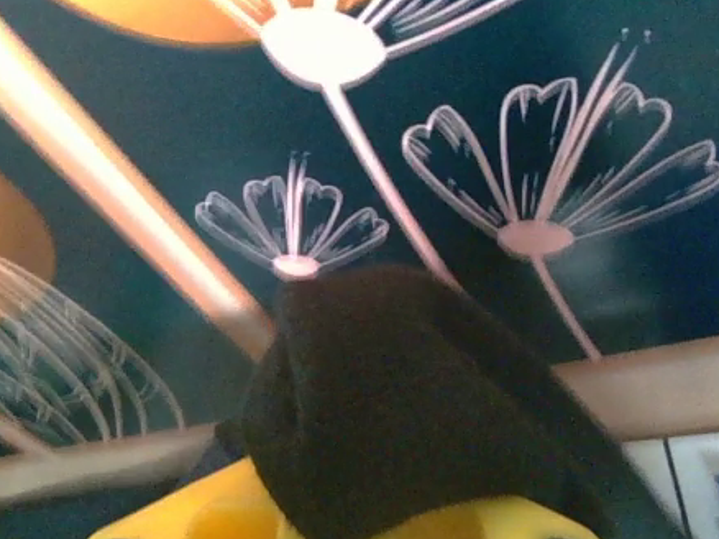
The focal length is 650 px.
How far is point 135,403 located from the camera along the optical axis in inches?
22.91

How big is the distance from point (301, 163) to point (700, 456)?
38.3 centimetres

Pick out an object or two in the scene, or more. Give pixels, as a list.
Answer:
- black t-shirt (403, 390)

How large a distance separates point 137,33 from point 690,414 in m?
0.47

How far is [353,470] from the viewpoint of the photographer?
0.08m

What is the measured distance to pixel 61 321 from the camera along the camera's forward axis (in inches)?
19.42

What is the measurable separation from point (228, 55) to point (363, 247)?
0.482 feet

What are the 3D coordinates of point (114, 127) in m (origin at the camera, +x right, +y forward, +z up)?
(-0.135, 0.345, 0.078)

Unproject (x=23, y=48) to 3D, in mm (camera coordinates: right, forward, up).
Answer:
(-170, 311, 111)

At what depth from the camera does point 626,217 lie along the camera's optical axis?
14.53 inches

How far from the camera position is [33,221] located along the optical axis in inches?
16.07

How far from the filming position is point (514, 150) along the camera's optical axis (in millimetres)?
339

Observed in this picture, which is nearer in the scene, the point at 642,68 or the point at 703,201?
the point at 642,68

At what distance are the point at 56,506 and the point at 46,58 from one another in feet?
0.75

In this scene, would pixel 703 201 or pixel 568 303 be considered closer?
pixel 703 201

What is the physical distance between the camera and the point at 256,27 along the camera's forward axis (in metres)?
0.29

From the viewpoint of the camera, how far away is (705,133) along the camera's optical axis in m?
0.32

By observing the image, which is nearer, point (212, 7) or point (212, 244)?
point (212, 7)
